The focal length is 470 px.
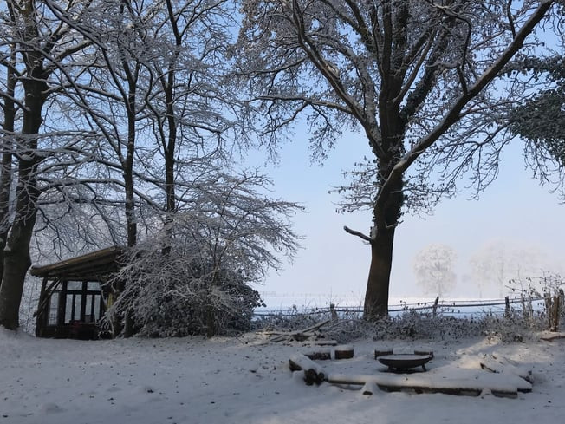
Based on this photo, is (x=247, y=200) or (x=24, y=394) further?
(x=247, y=200)

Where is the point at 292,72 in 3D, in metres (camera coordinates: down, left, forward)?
(-4.60, -0.33, 15.47)

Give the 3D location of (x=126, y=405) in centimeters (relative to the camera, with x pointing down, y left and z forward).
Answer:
(229, 184, 558)

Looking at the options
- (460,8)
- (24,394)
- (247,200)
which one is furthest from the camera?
(247,200)

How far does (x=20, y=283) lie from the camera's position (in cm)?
1301

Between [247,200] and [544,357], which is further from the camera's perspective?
[247,200]

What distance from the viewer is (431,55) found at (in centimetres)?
1283

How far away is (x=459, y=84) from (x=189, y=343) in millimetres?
9983

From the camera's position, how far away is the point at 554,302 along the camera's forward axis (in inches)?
370

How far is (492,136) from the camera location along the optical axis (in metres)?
12.8

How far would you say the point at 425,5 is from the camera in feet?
36.8

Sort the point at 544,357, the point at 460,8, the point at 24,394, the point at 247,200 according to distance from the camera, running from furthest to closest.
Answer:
the point at 247,200 > the point at 460,8 > the point at 544,357 > the point at 24,394

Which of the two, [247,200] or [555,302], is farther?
[247,200]

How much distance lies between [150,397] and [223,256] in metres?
6.13

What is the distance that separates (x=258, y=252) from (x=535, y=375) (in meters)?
7.14

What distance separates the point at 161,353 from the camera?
995 cm

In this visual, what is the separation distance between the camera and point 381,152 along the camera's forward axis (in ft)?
41.9

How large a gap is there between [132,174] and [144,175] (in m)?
1.17

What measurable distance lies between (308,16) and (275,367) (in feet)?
33.5

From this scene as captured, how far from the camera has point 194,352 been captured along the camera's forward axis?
32.6 ft

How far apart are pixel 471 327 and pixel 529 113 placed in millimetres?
5538

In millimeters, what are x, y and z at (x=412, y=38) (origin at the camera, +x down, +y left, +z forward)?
(-4634, -3464, 12525)

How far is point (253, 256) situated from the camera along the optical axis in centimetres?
1215
